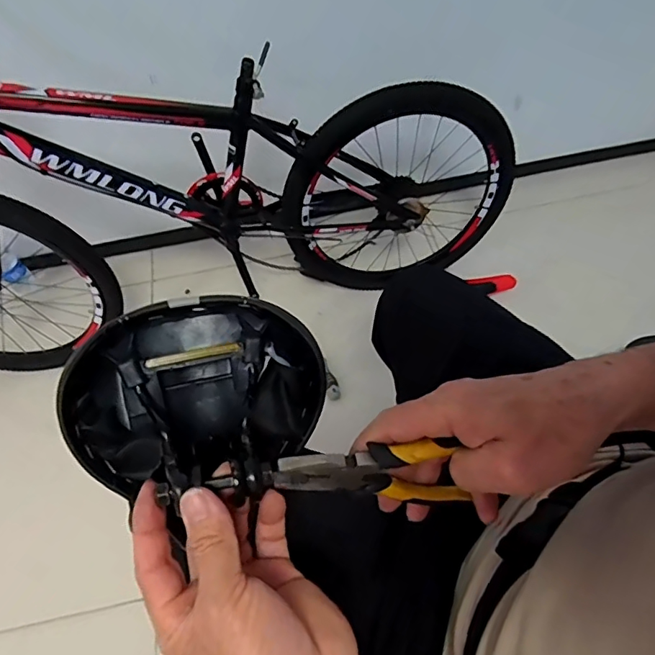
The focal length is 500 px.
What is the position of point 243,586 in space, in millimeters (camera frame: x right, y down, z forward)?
(-42, 131, 253)

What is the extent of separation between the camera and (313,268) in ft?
4.11

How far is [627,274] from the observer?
1.25 metres

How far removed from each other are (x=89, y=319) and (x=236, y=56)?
65.9 centimetres

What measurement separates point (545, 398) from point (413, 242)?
1052mm

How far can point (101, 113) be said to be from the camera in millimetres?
813

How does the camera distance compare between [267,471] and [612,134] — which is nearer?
[267,471]

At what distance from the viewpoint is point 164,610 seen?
27.2cm

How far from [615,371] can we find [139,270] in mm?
1336

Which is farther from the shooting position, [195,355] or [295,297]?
[295,297]

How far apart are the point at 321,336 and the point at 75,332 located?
577 millimetres

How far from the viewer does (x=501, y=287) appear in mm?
1275

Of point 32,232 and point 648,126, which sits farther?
point 648,126

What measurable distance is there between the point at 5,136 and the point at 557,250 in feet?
4.01

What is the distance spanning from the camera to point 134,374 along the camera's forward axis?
31.4cm

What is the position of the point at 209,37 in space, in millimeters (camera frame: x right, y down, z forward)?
(-238, -583, 1020)

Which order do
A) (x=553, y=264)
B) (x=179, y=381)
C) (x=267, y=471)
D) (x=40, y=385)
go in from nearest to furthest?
(x=267, y=471) < (x=179, y=381) < (x=40, y=385) < (x=553, y=264)

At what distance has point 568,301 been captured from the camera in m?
1.32

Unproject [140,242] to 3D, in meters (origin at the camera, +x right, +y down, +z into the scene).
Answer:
(-0.535, -0.241, 1.444)

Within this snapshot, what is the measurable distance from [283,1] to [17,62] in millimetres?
546

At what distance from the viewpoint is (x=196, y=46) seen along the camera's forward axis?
1032 mm

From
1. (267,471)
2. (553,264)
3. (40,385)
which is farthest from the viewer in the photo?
(553,264)

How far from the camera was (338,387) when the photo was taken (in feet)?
3.82
